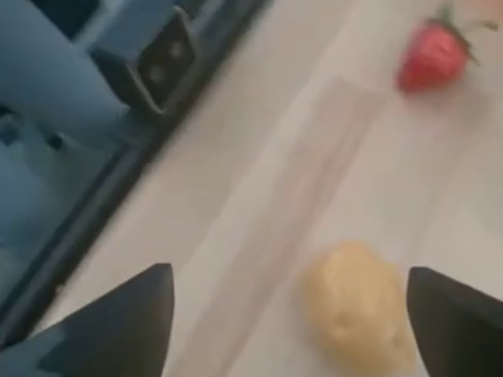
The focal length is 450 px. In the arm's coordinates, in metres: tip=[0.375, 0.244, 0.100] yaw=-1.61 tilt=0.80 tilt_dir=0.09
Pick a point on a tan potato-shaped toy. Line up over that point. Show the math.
Tan potato-shaped toy: at (354, 285)
Going straight down, the gripper lands at: (302, 357)
Offset right in the picture ≈ 0.023 m
Offset up in the picture ≈ 0.022 m
Picture right, in the arm's axes = (cos(yaw), sin(yaw)) = (cos(-1.61), sin(-1.61)) = (-0.039, -0.999)
Picture up, in the arm's axes = (-sin(yaw), cos(yaw)) = (0.999, -0.039)
Move = offset right * picture right + offset up * picture up = 0.023 * (-0.039, -0.999) + 0.022 * (0.999, -0.039) = (0.021, -0.024) m
New position = tip + move = (0.375, 0.244) + (0.021, -0.024) = (0.396, 0.220) m
Distance to move = sqrt(0.021^2 + (-0.024)^2) = 0.032 m
Lined up to begin with (within 0.02 m)? 0.032 >= 0.02, so no
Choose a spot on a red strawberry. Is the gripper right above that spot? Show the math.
Red strawberry: at (440, 49)
Going straight down, the gripper lands at: (302, 357)
Offset right in the picture ≈ 0.076 m
Offset up in the picture ≈ 0.143 m
Picture right, in the arm's axes = (cos(yaw), sin(yaw)) = (cos(-1.61), sin(-1.61)) = (-0.039, -0.999)
Picture up, in the arm's axes = (-sin(yaw), cos(yaw)) = (0.999, -0.039)
Move = offset right * picture right + offset up * picture up = 0.076 * (-0.039, -0.999) + 0.143 * (0.999, -0.039) = (0.140, -0.082) m
New position = tip + move = (0.375, 0.244) + (0.140, -0.082) = (0.515, 0.162) m
Distance to move = sqrt(0.140^2 + (-0.082)^2) = 0.162 m
Lined up (within 0.02 m)? 0.162 >= 0.02, so no
